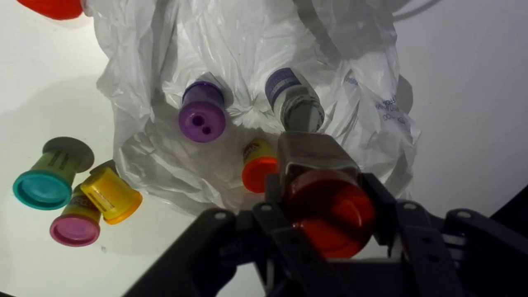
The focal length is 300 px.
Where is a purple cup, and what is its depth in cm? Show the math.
Position in the image: (202, 116)
Edges: (180, 111), (223, 111)
Apparent span = 223 − 180 = 43 px
True span ≈ 4.1 cm
Depth = focal length × true span ÷ apparent span = 300 × 4.1 ÷ 43 = 28.6 cm
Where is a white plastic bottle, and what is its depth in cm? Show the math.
Position in the image: (294, 100)
Edges: (275, 115), (313, 89)
Apparent span = √((313 − 275)² + (115 − 89)²) = 46 px
True span ≈ 4.3 cm
Depth = focal length × true span ÷ apparent span = 300 × 4.3 ÷ 46 = 28.0 cm
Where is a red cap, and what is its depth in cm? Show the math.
Position in the image: (328, 208)
Edges: (298, 177), (365, 244)
Apparent span = √((365 − 298)² + (244 − 177)²) = 95 px
True span ≈ 4.3 cm
Depth = focal length × true span ÷ apparent span = 300 × 4.3 ÷ 95 = 13.6 cm
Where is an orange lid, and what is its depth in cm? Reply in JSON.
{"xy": [261, 167], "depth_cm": 34.1}
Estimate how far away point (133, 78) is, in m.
0.24
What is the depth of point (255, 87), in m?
0.34
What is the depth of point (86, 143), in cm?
34.8
